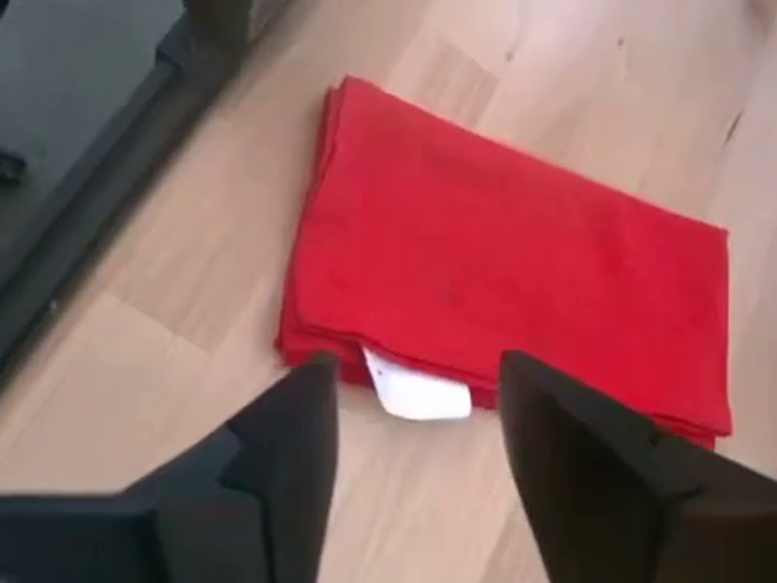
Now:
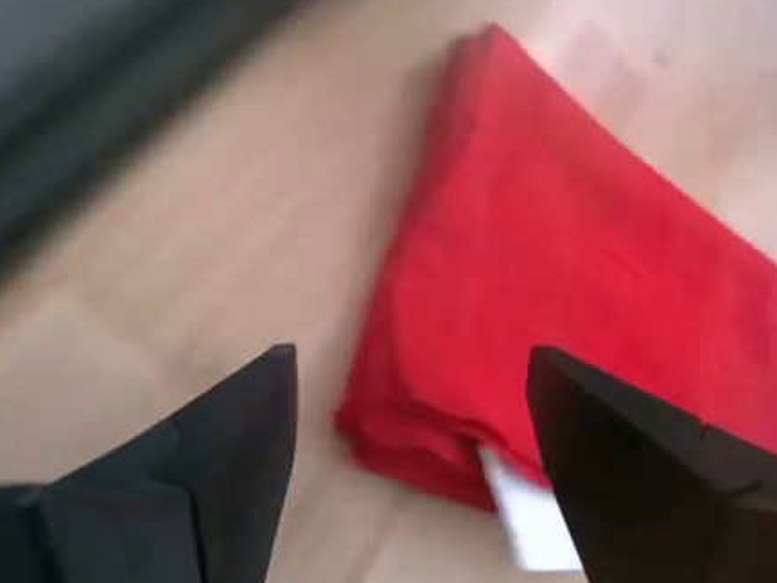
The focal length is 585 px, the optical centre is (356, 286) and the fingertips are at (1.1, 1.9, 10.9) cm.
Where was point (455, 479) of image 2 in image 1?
[346, 368]
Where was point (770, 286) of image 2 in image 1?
[617, 209]
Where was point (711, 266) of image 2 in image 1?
[558, 203]
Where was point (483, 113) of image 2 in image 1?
[342, 141]
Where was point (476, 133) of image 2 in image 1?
[337, 154]
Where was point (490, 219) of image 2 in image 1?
[365, 205]
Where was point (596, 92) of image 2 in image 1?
[456, 94]
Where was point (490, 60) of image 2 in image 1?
[345, 103]
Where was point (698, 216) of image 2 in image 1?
[539, 173]
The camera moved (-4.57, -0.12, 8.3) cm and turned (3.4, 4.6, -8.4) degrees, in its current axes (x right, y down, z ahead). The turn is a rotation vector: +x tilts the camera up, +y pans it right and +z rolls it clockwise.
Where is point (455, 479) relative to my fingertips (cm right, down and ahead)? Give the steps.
In image 1: (346, 368)
Lens distortion: small
With the camera's turn undone = (346, 368) rotated by (-3.4, -4.6, 8.4) degrees = (284, 398)
Disparity in x = 284 - 455 = -171 px
Pixels from centre = 284 - 356 = -72 px
Depth = (focal length · move right - pixels from centre · move ahead) / disparity = (585 · (-4.57) - (-72) · 8.3) / (-171) = (-2673.45 - (-597.6)) / (-171) = -2075.85 / (-171) = 12.1 cm
Right of the camera = (x - centre x) · depth / focal length = (455 - 356) · 12.1 / 585 = 2.0 cm
Down from the camera = (y - centre y) · depth / focal length = (479 - 286) · 12.1 / 585 = 4.0 cm
Offset = (right, down, depth) - fingertips = (2.0, 4.0, 12.1) - (1.1, 1.9, 10.9) = (0.9, 2.1, 1.2) cm
Between the fingers? no
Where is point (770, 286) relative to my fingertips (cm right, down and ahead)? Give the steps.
In image 1: (617, 209)
Lens distortion: small
With the camera's turn undone = (617, 209) rotated by (-3.4, -4.6, 8.4) degrees = (567, 280)
Disparity in x = 567 - 770 = -203 px
Pixels from centre = 567 - 356 = 211 px
Depth = (focal length · move right - pixels from centre · move ahead) / disparity = (585 · (-4.57) - 211 · 8.3) / (-203) = (-2673.45 - 1751.3) / (-203) = -4424.75 / (-203) = 21.8 cm
Right of the camera ≈ 15.6 cm
Down from the camera ≈ 0.0 cm
Offset = (right, down, depth) - fingertips = (15.6, 0.0, 21.8) - (1.1, 1.9, 10.9) = (14.5, -1.9, 10.9) cm
Between the fingers? no
